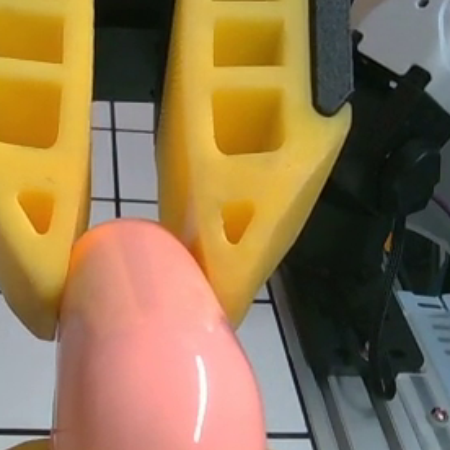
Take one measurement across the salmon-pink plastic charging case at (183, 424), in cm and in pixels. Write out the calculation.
True size ≈ 2.1 cm
Endpoints: (54, 424), (263, 424)
Size in pixels = 263 − 54 = 209 px
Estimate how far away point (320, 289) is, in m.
0.42
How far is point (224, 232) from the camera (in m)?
0.09
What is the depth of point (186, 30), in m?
0.10
